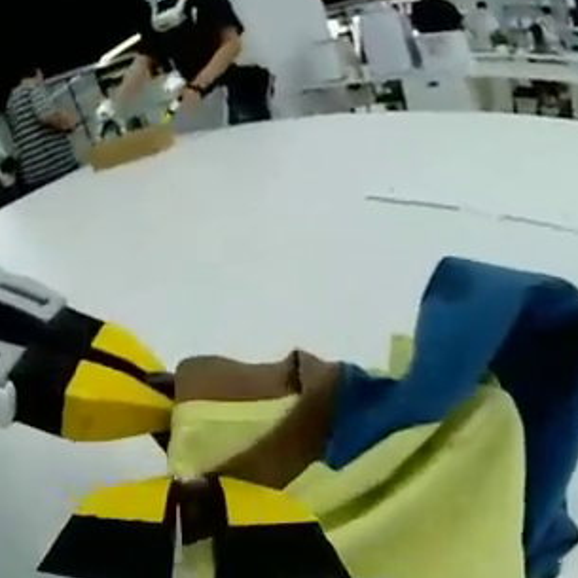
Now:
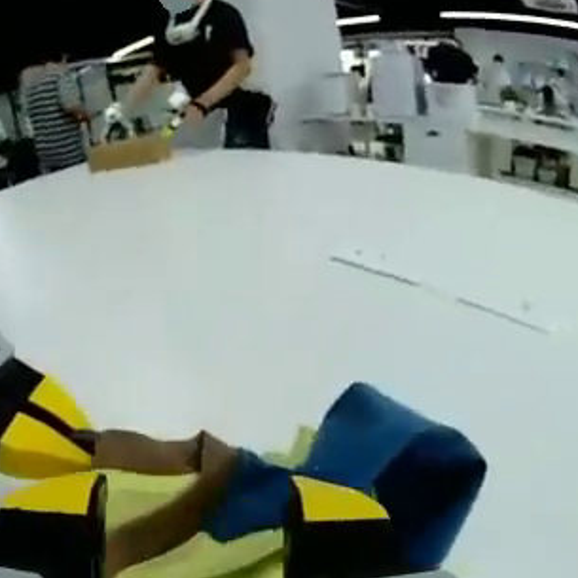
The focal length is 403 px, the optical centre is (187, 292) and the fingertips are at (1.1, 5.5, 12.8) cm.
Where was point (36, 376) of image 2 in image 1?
[96, 322]
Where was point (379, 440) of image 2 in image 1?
[488, 309]
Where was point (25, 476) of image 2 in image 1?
[98, 440]
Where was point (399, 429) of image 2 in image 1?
[507, 288]
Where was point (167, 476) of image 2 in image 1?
[264, 401]
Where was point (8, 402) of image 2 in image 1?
[67, 356]
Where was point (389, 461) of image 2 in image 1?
[505, 332]
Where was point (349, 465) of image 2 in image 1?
[460, 354]
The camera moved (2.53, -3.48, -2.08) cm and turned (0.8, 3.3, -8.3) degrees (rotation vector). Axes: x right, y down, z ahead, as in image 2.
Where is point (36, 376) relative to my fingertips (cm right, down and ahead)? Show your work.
Same point in image 1: (96, 322)
Lens distortion: too large to triangulate
Depth by eye ≈ 19.3 cm
Right of the camera ≈ -7.7 cm
Down from the camera ≈ 4.3 cm
Offset = (right, down, depth) - fingertips = (-7.7, 4.3, 19.3) - (1.1, 5.5, 12.8) = (-8.8, -1.2, 6.5) cm
Is that point where the fingertips would close? no
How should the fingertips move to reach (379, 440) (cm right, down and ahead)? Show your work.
Same point in image 1: (488, 309)
Lens distortion: too large to triangulate
Depth by eye ≈ 14.3 cm
Right of the camera ≈ 7.9 cm
Down from the camera ≈ 6.1 cm
Offset = (right, down, depth) - fingertips = (7.9, 6.1, 14.3) - (1.1, 5.5, 12.8) = (6.8, 0.6, 1.5) cm
Is that point where the fingertips would close? no
